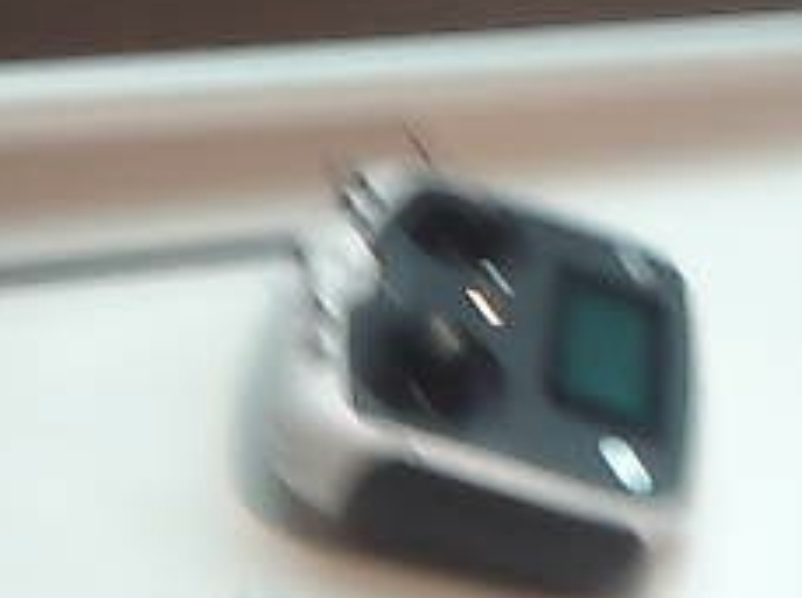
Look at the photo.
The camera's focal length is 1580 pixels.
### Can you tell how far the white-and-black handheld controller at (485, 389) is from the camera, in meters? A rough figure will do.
0.54 meters

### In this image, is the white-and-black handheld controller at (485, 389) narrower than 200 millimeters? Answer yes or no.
yes

